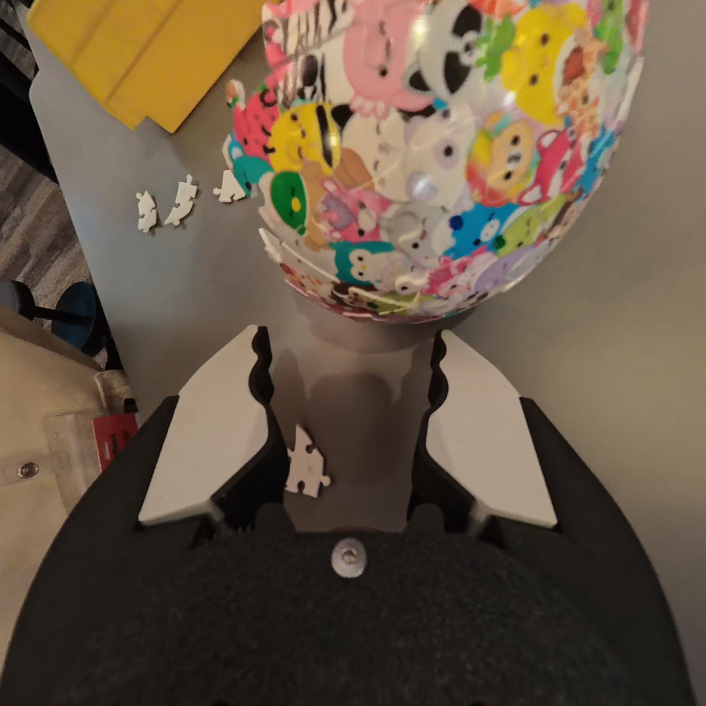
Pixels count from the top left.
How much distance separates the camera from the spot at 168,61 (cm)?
23
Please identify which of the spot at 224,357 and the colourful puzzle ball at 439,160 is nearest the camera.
colourful puzzle ball at 439,160
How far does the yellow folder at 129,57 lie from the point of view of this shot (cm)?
22
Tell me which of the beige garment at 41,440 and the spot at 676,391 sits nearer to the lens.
spot at 676,391
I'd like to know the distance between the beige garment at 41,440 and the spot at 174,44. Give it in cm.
31
